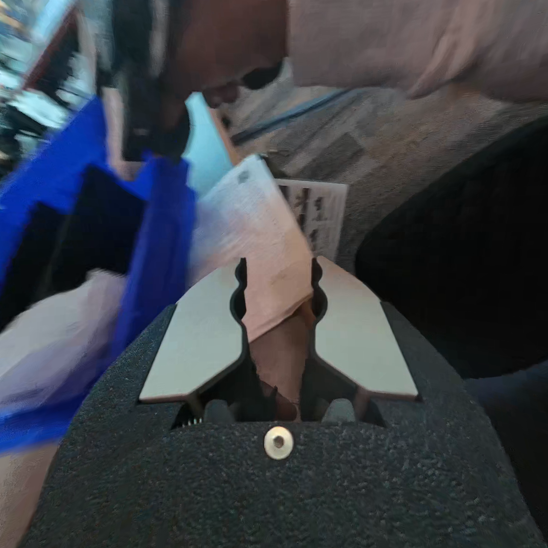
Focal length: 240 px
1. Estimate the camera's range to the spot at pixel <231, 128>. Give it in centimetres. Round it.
Around 153 centimetres.
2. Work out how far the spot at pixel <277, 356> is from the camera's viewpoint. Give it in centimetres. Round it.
Around 16 centimetres.
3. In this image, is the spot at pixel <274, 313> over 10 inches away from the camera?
No.
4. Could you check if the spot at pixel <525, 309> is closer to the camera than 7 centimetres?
No.
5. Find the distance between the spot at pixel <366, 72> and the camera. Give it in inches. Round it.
Around 6 inches.
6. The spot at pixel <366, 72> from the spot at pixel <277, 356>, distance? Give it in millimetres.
Around 184 millimetres.
